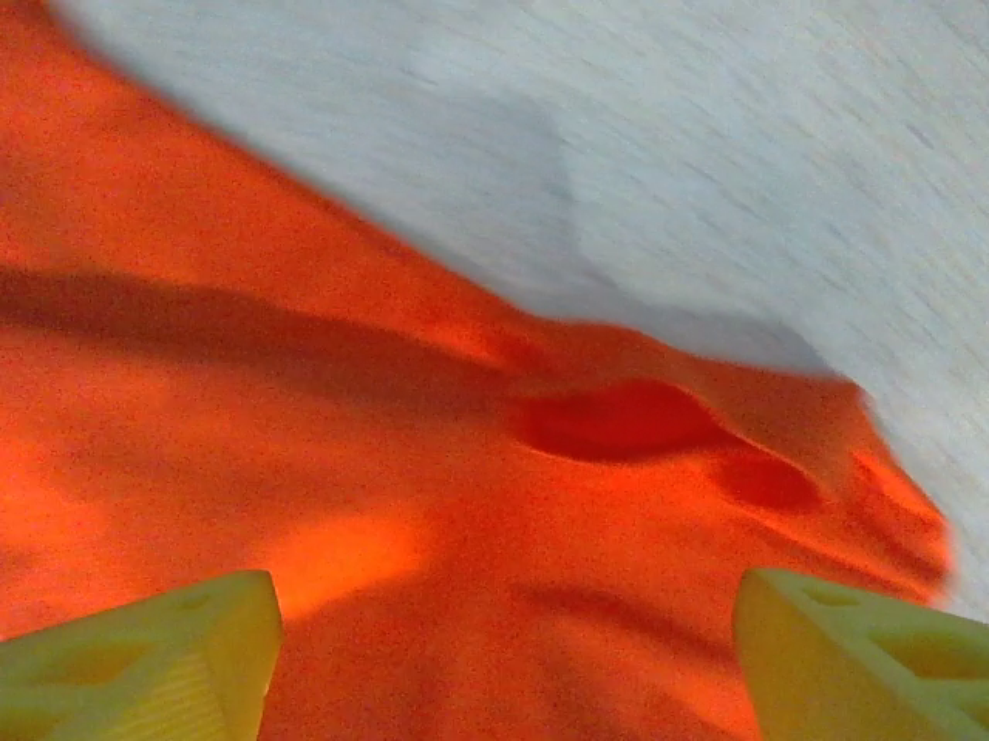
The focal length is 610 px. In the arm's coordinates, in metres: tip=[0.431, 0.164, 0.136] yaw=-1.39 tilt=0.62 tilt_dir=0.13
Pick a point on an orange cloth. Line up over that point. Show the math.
Orange cloth: pixel (506, 510)
Going straight down, the gripper lands at: (491, 530)
Gap right in the picture ≈ 0.005 m
Gap up in the picture ≈ 0.006 m
Picture right, in the arm's axes = (cos(yaw), sin(yaw)) = (cos(-1.39), sin(-1.39)) = (0.180, -0.984)
Picture up, in the arm's axes = (-sin(yaw), cos(yaw)) = (0.984, 0.180)
Move = gap right × picture right + gap up × picture up = 0.005 × (0.180, -0.984) + 0.006 × (0.984, 0.180) = (0.007, -0.004) m
Target = tip + move = (0.431, 0.164) + (0.007, -0.004) = (0.438, 0.160) m
Length of the move = √(0.007² + (-0.004)²) = 0.008 m
Lined up before the move (within 0.02 m)? 0.008 < 0.02, so yes
